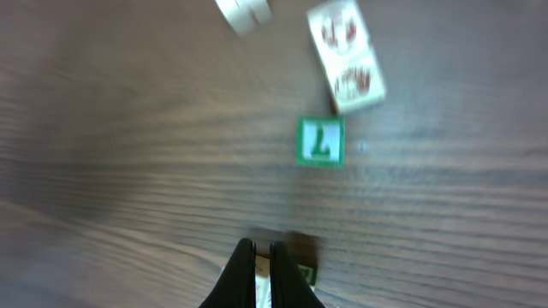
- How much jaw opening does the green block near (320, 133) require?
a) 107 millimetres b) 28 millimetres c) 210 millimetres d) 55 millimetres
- b
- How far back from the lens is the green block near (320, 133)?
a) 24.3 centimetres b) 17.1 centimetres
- b
